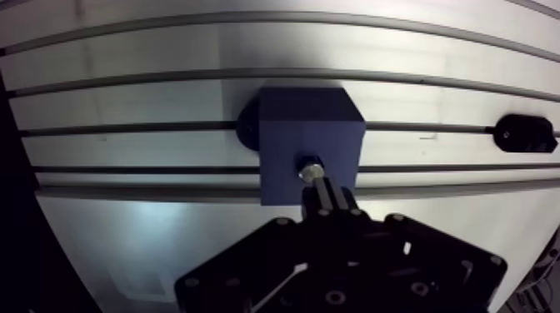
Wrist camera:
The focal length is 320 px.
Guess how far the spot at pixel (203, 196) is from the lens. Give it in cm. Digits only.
33.1
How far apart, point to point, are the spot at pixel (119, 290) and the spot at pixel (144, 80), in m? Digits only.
0.334
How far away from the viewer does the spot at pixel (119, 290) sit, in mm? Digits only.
424
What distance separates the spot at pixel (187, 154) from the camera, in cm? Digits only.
31.1
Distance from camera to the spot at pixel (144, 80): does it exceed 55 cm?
No.
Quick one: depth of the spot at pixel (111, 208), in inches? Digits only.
13.1
